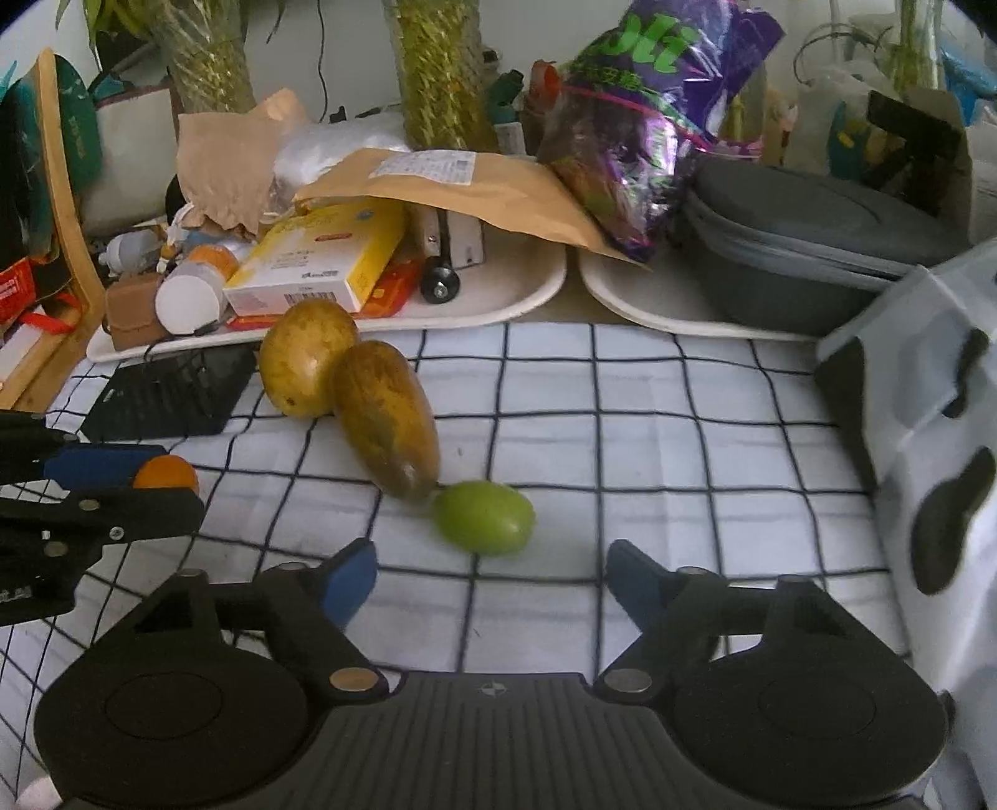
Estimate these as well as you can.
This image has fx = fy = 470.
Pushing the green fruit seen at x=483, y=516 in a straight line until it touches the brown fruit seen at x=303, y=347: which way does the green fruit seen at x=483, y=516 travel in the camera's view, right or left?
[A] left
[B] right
A
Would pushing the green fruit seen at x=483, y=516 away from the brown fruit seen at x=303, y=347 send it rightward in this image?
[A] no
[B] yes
B
